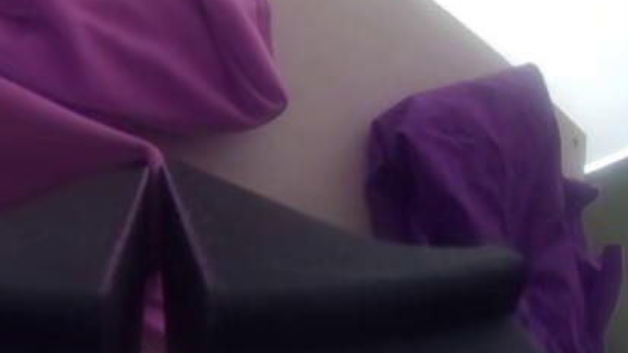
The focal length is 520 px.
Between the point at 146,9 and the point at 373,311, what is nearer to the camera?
the point at 373,311

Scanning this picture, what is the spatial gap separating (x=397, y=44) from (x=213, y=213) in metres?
0.320

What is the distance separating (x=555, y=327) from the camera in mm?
312

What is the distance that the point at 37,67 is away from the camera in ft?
0.670

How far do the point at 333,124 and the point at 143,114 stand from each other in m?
0.128

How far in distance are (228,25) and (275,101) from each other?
4.4 cm

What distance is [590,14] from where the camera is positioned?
567 millimetres

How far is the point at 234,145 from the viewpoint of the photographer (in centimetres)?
28.4

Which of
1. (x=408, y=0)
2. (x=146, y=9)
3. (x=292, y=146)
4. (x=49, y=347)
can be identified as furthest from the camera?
(x=408, y=0)

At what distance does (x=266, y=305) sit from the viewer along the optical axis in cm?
4.2

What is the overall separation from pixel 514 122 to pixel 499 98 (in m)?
0.020

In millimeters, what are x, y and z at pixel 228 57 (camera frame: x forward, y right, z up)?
(245, -41, 58)

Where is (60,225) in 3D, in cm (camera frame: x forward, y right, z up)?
(5.9, -3.0, -0.7)

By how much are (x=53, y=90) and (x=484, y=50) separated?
1.110 ft

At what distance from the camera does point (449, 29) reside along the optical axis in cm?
39.8

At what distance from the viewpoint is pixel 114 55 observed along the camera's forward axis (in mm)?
217

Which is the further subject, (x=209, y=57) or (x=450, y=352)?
(x=209, y=57)

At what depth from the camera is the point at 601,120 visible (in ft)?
2.337

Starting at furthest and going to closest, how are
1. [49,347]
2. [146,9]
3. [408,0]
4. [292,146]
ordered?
[408,0] > [292,146] > [146,9] > [49,347]

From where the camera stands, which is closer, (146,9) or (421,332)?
(421,332)

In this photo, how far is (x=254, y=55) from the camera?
248mm

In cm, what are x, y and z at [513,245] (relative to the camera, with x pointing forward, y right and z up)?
(31.7, 12.8, -5.0)
